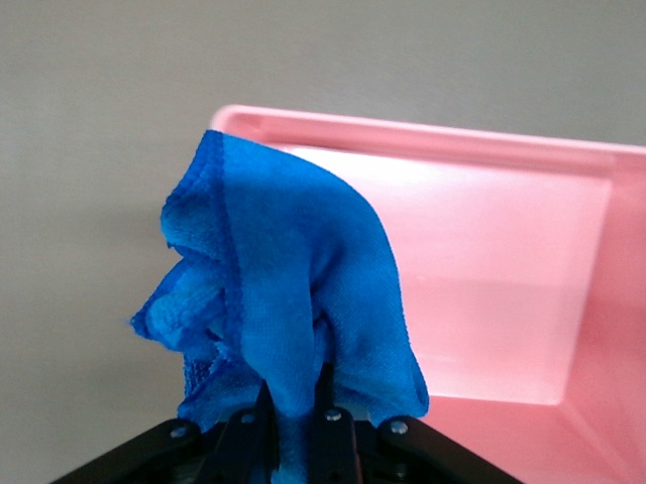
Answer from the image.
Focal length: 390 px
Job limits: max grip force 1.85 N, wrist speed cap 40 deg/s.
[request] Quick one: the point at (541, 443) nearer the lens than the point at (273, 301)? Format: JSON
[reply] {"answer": false}
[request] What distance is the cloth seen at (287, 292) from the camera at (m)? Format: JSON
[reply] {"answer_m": 0.138}
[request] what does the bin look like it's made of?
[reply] It looks like smooth, glossy plastic.
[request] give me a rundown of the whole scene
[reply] A dark gripper at the bottom edge is holding a crumpled blue cloth. Behind it on the right is an empty-looking pink bin, partly out of frame. The surface around them is plain grey-beige.
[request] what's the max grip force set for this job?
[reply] 1.85 N
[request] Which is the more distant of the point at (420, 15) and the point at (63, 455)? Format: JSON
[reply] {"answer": "point at (63, 455)"}
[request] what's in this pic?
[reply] A gripper holding a blue cloth partly over a pink bin, on a plain greyish surface.
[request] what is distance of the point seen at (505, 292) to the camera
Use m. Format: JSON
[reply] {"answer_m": 0.348}
